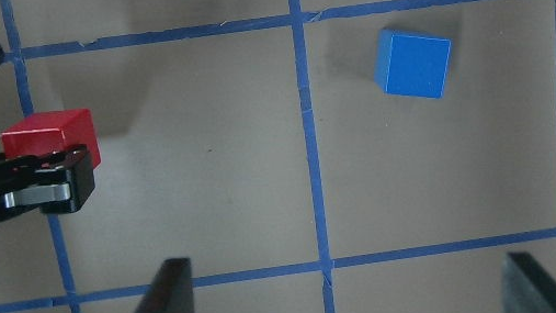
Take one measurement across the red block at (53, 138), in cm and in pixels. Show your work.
True size ≈ 6.9 cm
Edges: (1, 138), (95, 138)
Size in pixels = 95 - 1 = 94 px
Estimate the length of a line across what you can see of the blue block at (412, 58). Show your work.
True size ≈ 5.0 cm
Edges: (408, 94), (415, 33)
Size in pixels = √((415 - 408)² + (94 - 33)²) = 61 px
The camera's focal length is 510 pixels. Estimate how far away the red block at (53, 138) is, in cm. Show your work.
Depth = focal length × true size / size in pixels = 510 × 6.9 / 94 = 37.4 cm
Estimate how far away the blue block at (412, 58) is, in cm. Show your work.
Depth = focal length × true size / size in pixels = 510 × 5.0 / 61 = 41.8 cm
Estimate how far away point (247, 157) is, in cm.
47.1
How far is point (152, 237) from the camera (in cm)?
48.1
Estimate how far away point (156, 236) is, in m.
0.48
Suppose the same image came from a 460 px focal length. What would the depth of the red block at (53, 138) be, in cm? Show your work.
Depth = focal length × true size / size in pixels = 460 × 6.9 / 94 = 33.8 cm
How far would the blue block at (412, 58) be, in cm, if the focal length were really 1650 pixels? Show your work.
Depth = focal length × true size / size in pixels = 1650 × 5.0 / 61 = 135.2 cm
